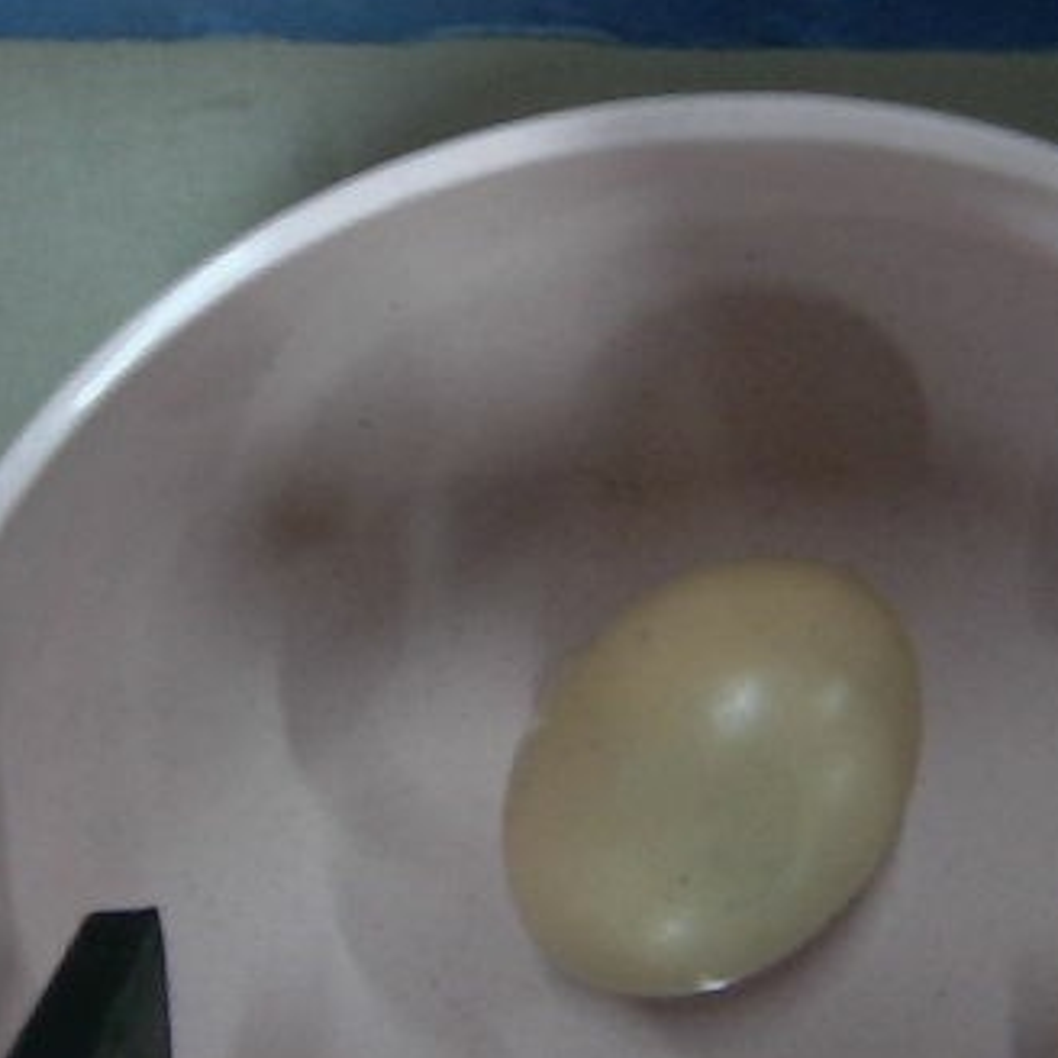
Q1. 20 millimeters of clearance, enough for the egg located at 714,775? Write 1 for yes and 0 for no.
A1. 0

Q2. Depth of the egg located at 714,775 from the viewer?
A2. 166 millimeters

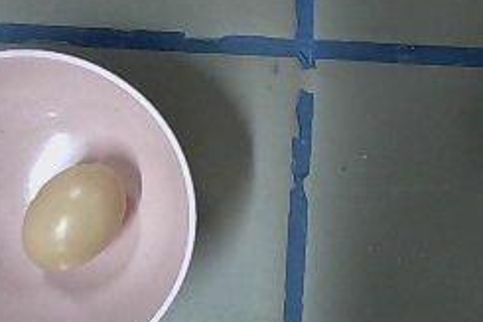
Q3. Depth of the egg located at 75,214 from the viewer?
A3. 442 millimeters

